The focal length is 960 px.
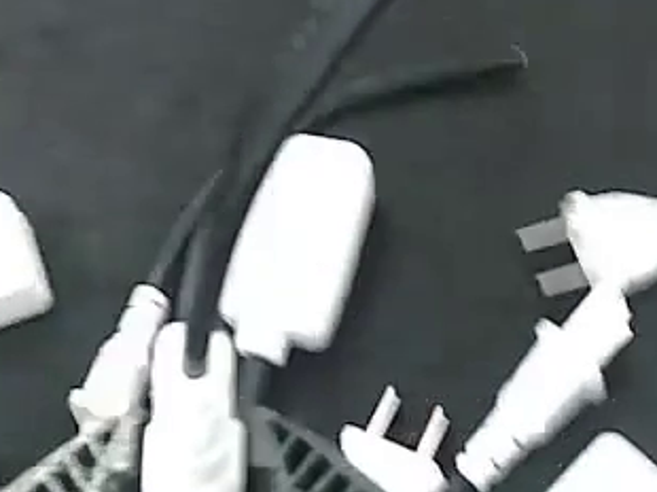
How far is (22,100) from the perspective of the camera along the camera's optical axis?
283mm

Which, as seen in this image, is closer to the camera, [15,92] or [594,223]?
[594,223]

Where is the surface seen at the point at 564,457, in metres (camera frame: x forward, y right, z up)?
(0.224, 0.054, -0.049)

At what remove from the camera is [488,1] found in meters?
0.28

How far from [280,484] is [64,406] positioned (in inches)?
5.60

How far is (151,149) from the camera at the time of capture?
27.1 cm

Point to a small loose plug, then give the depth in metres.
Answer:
(117, 376), 0.222 metres

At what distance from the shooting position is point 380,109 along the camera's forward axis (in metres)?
0.27

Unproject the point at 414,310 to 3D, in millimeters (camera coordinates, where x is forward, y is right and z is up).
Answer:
(243, 22, -16)

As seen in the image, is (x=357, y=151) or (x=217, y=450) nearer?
(x=217, y=450)

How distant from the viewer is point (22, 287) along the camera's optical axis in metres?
0.24

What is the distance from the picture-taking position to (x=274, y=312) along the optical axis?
0.752 ft

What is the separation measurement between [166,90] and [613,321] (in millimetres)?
140

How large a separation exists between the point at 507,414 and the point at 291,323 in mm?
54

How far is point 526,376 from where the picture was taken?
21.9 centimetres

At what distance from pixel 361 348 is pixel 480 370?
29mm

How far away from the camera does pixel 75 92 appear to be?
283mm

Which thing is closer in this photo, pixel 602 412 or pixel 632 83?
pixel 602 412
